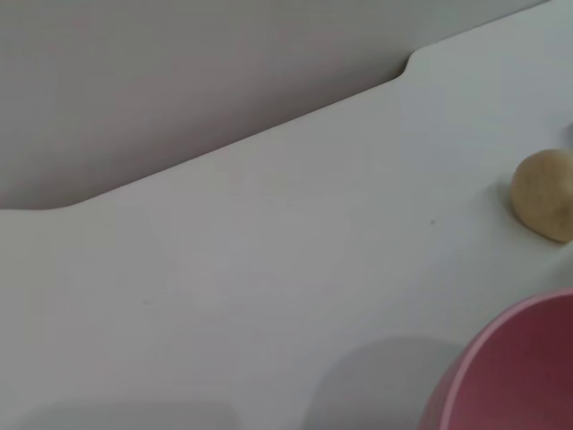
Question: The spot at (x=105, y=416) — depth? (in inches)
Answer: Maybe 10.5 in.

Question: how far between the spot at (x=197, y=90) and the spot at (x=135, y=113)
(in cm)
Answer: Straight line: 4.8 cm.

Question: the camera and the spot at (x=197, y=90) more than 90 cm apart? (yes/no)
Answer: No

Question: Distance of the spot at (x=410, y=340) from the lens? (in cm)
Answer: About 31.8 cm.

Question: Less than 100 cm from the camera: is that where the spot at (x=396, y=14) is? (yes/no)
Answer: Yes

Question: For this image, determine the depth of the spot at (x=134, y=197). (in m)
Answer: About 0.362 m from the camera.

